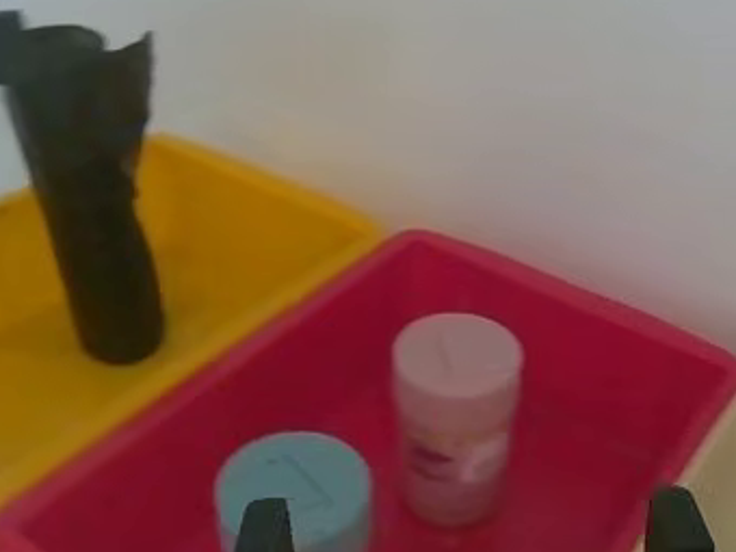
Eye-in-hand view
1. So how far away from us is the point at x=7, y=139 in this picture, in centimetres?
Approx. 66 cm
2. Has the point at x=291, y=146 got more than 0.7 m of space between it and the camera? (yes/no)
No
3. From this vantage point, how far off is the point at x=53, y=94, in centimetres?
Approx. 36 cm
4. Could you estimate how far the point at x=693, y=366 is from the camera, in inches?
Approx. 14 in
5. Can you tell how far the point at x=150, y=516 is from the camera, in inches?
Approx. 13 in
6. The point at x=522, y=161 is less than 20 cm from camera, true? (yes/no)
No
